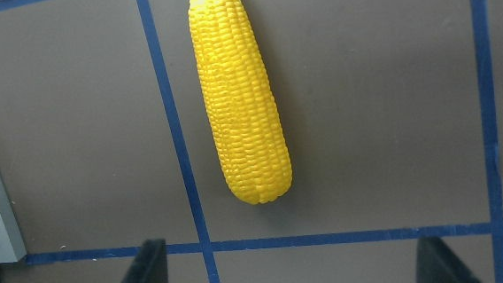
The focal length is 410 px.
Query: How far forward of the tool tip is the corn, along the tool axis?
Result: 4.9 in
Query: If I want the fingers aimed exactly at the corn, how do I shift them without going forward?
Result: 0.9 in to the left, then 1.5 in up
